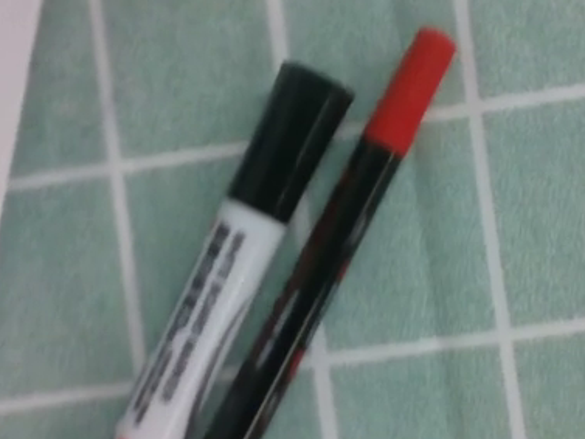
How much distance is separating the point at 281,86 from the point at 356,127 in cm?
2.1

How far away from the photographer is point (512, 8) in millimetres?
202

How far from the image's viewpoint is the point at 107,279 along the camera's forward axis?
212 millimetres

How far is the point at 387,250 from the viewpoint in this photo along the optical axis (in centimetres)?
20.3

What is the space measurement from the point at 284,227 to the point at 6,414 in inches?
3.07

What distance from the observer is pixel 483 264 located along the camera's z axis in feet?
0.654

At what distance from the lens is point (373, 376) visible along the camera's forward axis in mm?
202

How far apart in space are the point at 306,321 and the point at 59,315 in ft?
0.191

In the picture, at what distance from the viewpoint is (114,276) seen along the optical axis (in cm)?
21.2

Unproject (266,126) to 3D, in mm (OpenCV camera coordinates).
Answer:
(-5, -19, 196)

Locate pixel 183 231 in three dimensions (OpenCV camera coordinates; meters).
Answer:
(-0.024, 0.003, 0.210)

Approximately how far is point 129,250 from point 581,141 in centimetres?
10.1

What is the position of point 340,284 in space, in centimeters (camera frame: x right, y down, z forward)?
(1.0, 1.4, 20.4)

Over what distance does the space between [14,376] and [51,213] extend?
3.8cm

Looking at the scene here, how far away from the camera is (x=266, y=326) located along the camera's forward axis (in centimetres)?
19.7

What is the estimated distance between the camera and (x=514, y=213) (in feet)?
0.653

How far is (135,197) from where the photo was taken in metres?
0.212
